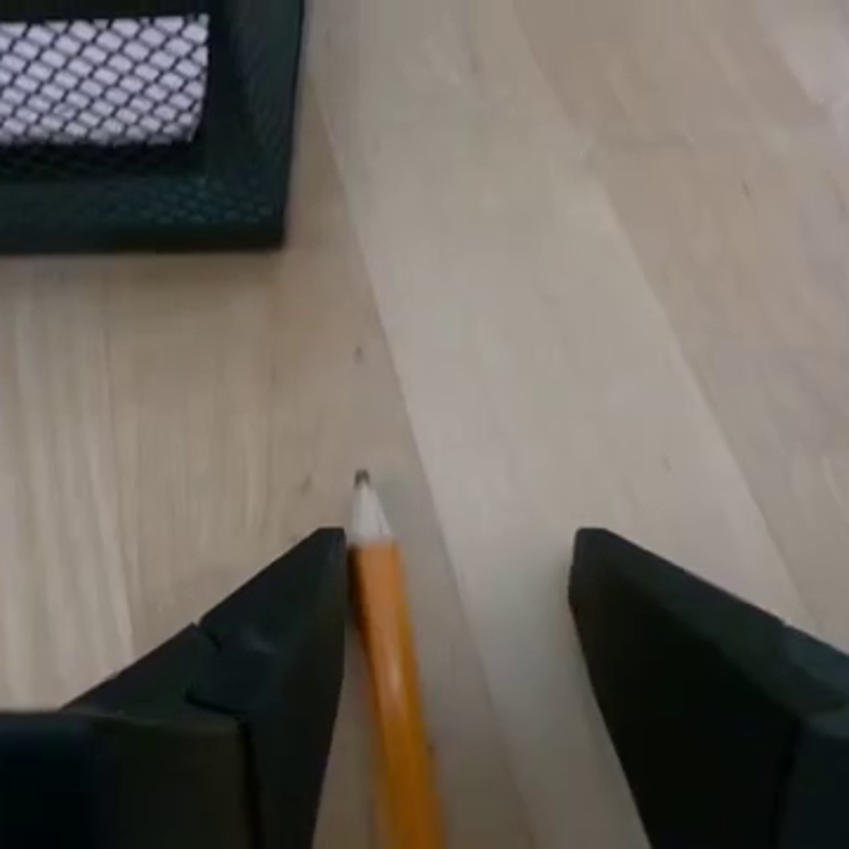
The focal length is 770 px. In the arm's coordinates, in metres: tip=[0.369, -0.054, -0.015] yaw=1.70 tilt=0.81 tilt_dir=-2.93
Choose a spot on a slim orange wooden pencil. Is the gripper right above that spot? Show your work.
Slim orange wooden pencil: at (387, 637)
Where the gripper would land: (460, 556)
Offset right in the image ≈ -0.009 m
Offset up in the image ≈ -0.013 m
Image right, in the arm's axes = (cos(yaw), sin(yaw)) = (cos(1.70), sin(1.70)) = (-0.129, 0.992)
Image up, in the arm's axes = (-sin(yaw), cos(yaw)) = (-0.992, -0.129)
Move = offset right × image right + offset up × image up = -0.009 × (-0.129, 0.992) + (-0.013) × (-0.992, -0.129) = (0.014, -0.007) m
New position = tip + move = (0.369, -0.054) + (0.014, -0.007) = (0.383, -0.061) m
Distance to move = √(0.014² + (-0.007)²) = 0.016 m
Lined up (within 0.02 m)? 0.016 < 0.02, so yes
